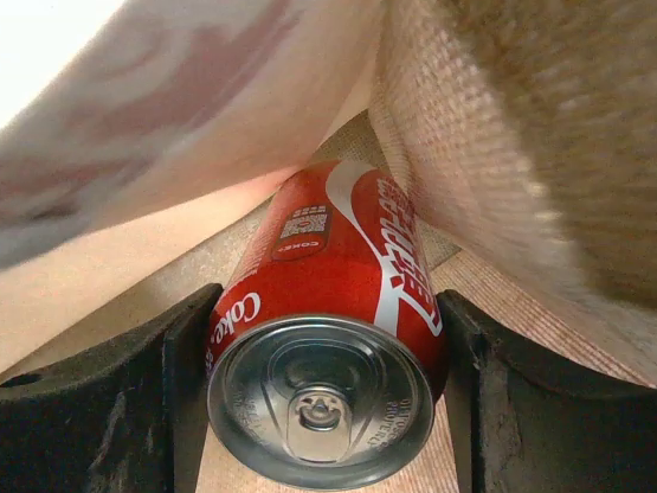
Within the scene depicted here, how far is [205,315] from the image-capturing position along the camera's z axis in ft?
0.413

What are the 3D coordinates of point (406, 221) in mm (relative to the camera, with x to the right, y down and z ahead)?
(26, -9, 155)

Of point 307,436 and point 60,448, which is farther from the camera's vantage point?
point 307,436

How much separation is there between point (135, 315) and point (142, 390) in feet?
0.692

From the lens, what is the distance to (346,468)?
0.117 m

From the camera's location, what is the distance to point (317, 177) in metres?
0.161

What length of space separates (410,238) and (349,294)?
0.145ft

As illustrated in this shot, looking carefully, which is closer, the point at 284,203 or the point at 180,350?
the point at 180,350

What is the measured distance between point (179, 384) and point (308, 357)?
30mm

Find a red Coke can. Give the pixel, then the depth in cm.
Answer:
(342,242), 12.0 cm

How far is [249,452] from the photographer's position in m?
0.115

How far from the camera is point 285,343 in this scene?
10.3 centimetres

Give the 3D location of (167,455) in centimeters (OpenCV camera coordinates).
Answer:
(-3.4, 4.5, 10.1)

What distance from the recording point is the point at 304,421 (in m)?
0.110

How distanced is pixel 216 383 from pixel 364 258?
45 millimetres

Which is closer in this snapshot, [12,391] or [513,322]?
[12,391]

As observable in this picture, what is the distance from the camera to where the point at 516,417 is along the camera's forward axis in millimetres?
79

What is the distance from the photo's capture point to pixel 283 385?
0.354 ft
